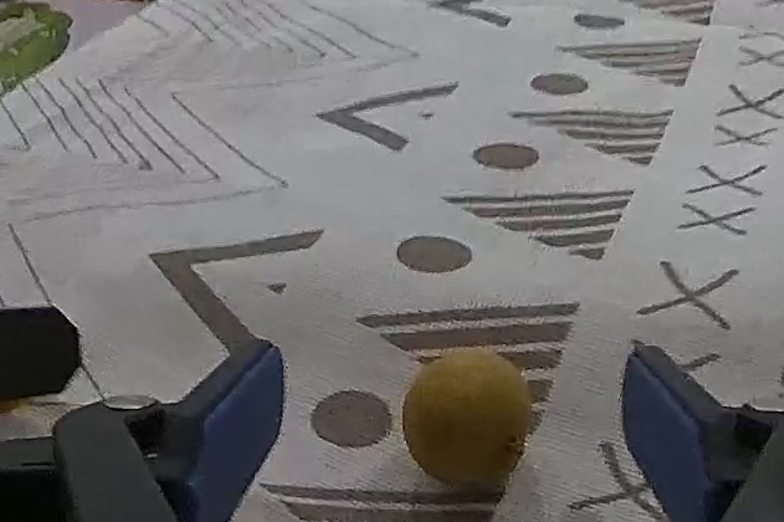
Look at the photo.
<question>Across, is the brownish-green round fruit seen at 469,408 bigger than 1 cm?
A: Yes
B: No</question>
<answer>A: Yes</answer>
